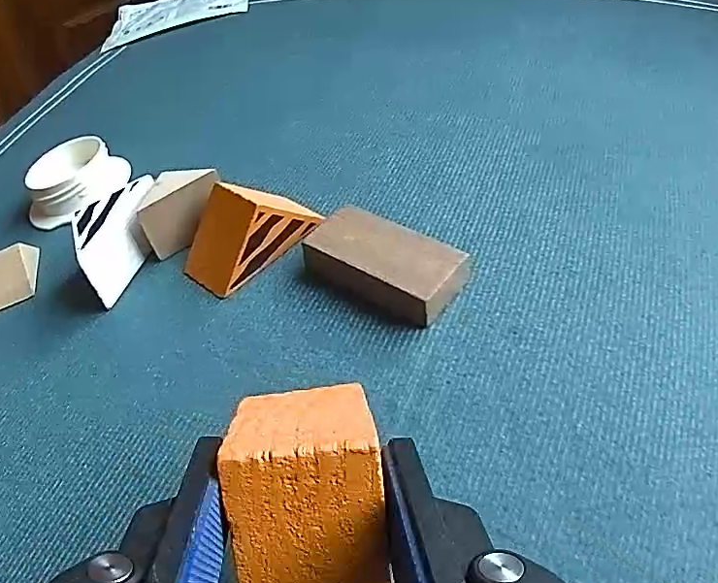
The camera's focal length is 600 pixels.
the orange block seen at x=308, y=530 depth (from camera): 10.3 cm
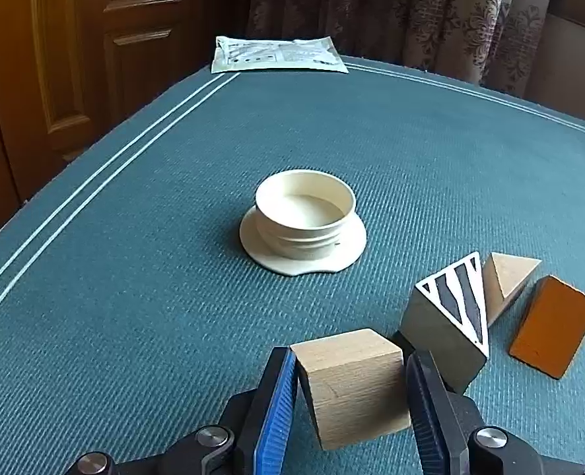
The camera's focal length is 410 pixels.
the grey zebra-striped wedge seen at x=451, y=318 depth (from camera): 13.6 cm
